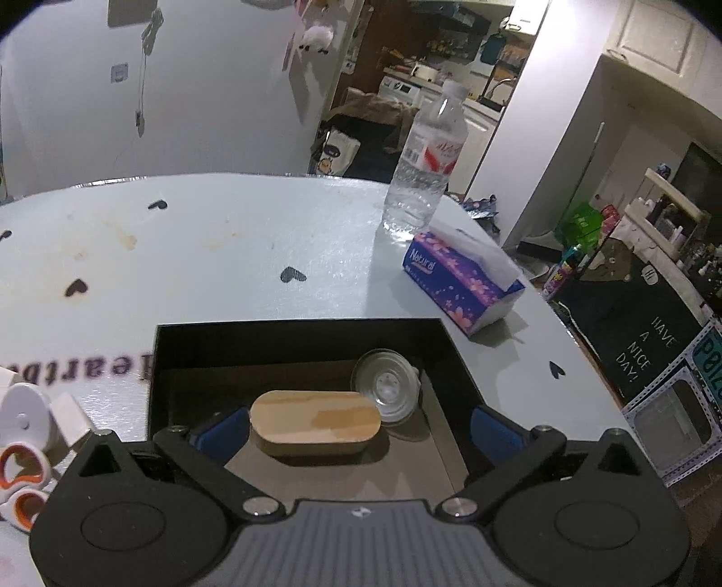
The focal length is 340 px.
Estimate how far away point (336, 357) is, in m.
0.241
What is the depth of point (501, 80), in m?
1.696
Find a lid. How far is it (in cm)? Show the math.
Position in the image: (384, 378)
Opposite edges: (363, 355), (413, 411)
Size in the image = sqrt((413 - 363)^2 + (411 - 355)^2) = 75 px
True size ≈ 5.4 cm
Depth = focal length * true size / size in the image = 340 * 5.4 / 75 = 24.5 cm
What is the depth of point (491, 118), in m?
1.498
